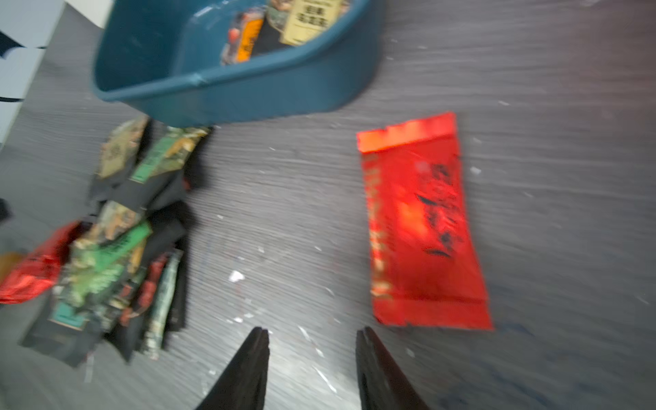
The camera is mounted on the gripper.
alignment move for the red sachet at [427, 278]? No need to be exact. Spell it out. right: two inches, then up: zero inches
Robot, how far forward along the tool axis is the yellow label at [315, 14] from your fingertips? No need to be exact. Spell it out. six inches
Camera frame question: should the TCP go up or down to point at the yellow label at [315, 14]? up
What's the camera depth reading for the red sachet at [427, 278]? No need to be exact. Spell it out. five inches
